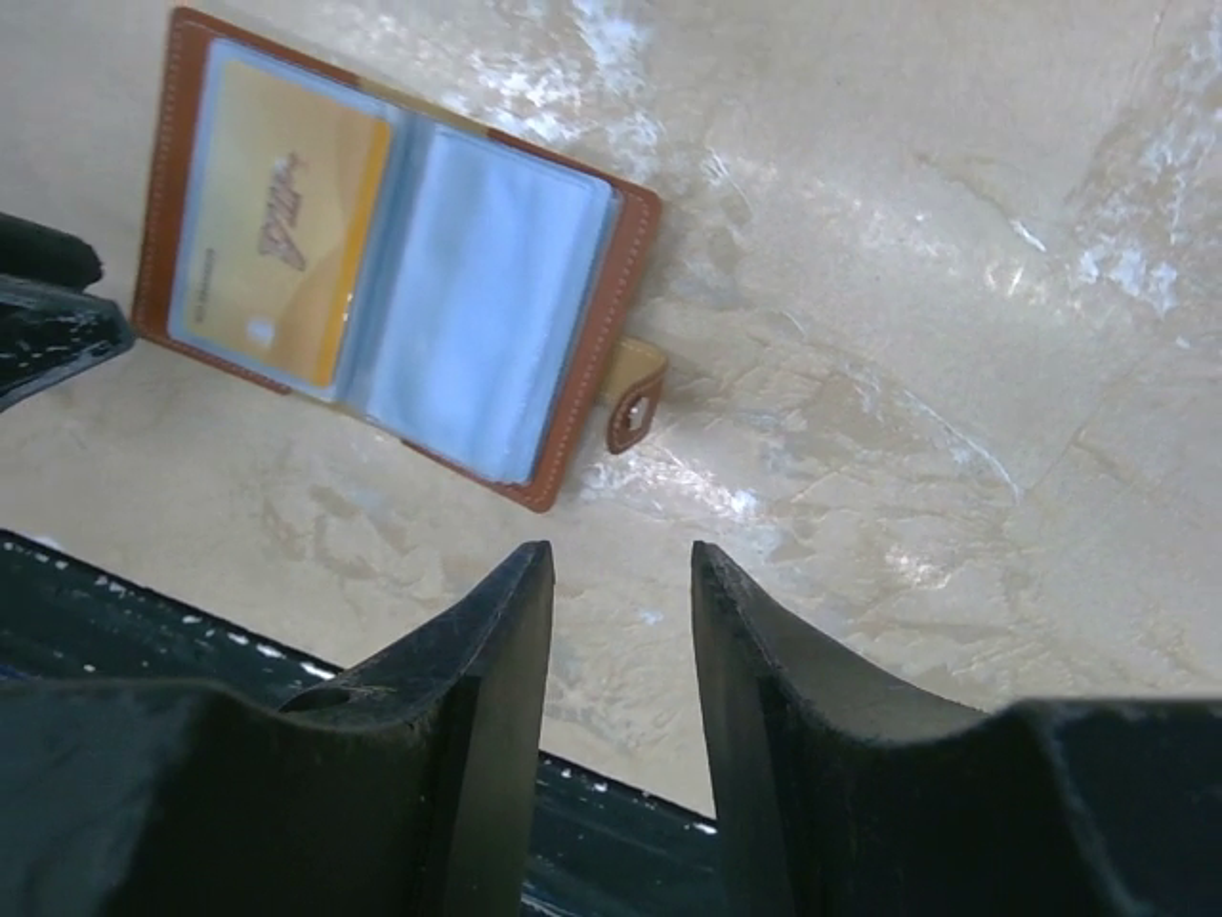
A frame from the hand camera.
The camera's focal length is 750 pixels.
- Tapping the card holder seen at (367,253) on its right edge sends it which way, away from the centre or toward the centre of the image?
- Away from the centre
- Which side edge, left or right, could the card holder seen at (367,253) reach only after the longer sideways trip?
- Right
